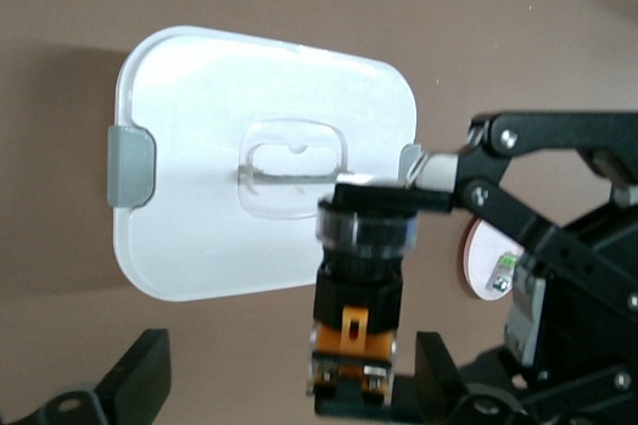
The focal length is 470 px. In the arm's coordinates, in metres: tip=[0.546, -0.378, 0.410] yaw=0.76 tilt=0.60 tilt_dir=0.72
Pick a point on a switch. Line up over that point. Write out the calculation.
Switch: pixel (354, 330)
Where the gripper would land: (292, 361)
Gap right in the image ≈ 0.010 m
Gap up in the image ≈ 0.017 m
Image right, in the arm's axes = (cos(yaw), sin(yaw)) = (cos(0.76), sin(0.76)) = (0.725, 0.689)
Image up, in the arm's axes = (-sin(yaw), cos(yaw)) = (-0.689, 0.725)
Move = gap right * image right + gap up * image up = 0.010 * (0.725, 0.689) + 0.017 * (-0.689, 0.725) = (-0.004, 0.019) m
New position = tip + move = (0.546, -0.378) + (-0.004, 0.019) = (0.542, -0.359) m
Distance to move = sqrt((-0.004)^2 + 0.019^2) = 0.019 m
Already lined up (within 0.02 m)? 0.019 < 0.02, so yes
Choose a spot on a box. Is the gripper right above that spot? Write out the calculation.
Box: pixel (196, 203)
Where the gripper would land: (292, 361)
Gap right in the image ≈ 0.060 m, ignoring height (the point only appears left of the landing spot because of the viewpoint)
Gap up in the image ≈ 0.019 m
Image right, in the arm's axes = (cos(yaw), sin(yaw)) = (cos(0.76), sin(0.76)) = (0.725, 0.689)
Image up, in the arm's axes = (-sin(yaw), cos(yaw)) = (-0.689, 0.725)
Move = gap right * image right + gap up * image up = 0.060 * (0.725, 0.689) + 0.019 * (-0.689, 0.725) = (0.030, 0.055) m
New position = tip + move = (0.546, -0.378) + (0.030, 0.055) = (0.576, -0.323) m
Distance to move = sqrt(0.030^2 + 0.055^2) = 0.063 m
Lined up (within 0.02 m)? 0.063 >= 0.02, so no
